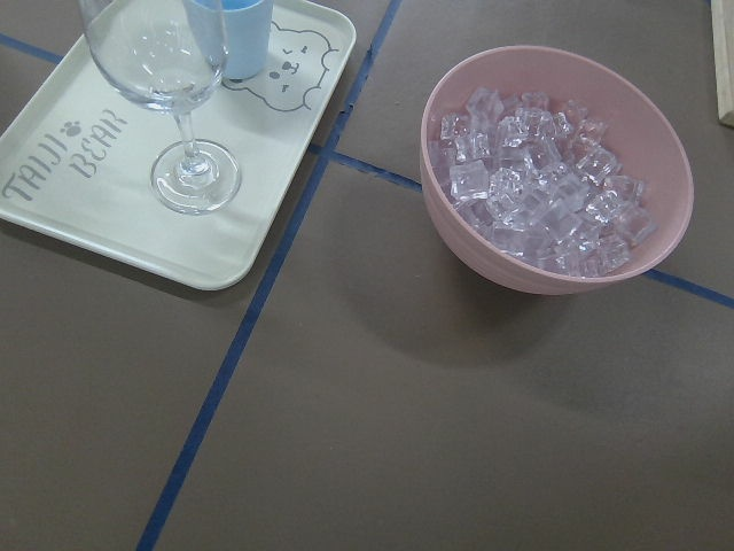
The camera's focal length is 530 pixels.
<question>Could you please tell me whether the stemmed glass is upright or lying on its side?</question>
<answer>It is upright.</answer>
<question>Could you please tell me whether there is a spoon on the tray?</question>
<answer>No, there is no spoon visible on the tray.</answer>
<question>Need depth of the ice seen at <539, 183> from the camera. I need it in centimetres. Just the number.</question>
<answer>41.0</answer>
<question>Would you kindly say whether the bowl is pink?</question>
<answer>Yes, it is pink.</answer>
